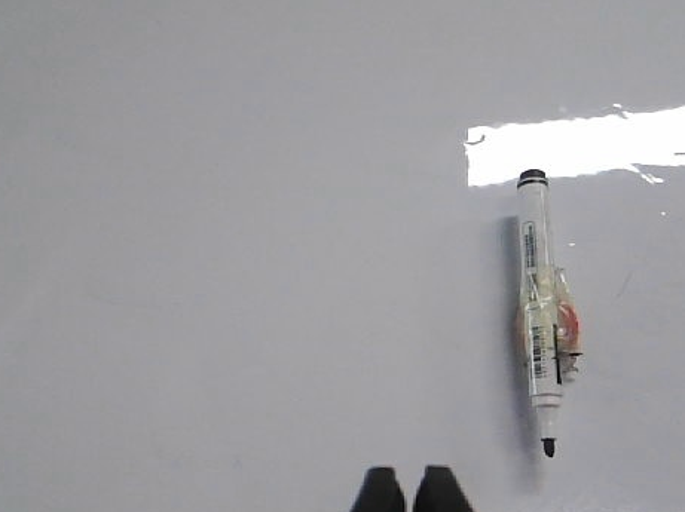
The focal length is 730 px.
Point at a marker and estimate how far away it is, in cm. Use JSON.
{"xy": [549, 315], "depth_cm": 33.1}
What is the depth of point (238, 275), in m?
0.362
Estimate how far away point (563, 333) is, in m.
0.334
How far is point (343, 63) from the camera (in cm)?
40.4
